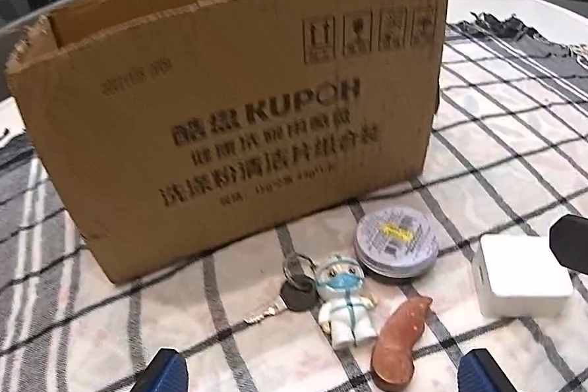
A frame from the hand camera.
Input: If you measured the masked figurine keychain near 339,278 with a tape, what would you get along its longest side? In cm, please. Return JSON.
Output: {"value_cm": 4.8}
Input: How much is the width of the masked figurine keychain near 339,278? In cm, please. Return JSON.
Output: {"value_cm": 2.7}
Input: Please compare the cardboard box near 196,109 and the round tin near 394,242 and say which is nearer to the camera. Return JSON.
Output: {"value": "cardboard box"}
